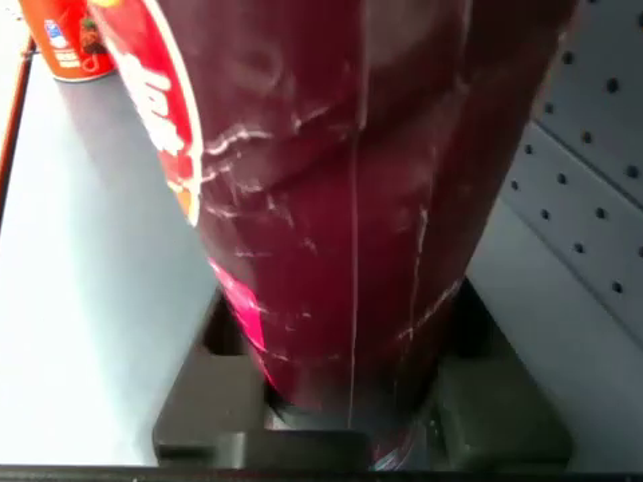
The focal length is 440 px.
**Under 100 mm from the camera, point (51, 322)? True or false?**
False.

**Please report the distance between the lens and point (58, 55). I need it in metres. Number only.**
0.337

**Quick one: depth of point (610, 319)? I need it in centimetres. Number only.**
21.6

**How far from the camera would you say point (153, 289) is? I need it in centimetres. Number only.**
21.9

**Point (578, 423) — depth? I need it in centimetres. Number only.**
18.5

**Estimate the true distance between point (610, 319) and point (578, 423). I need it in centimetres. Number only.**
5.9

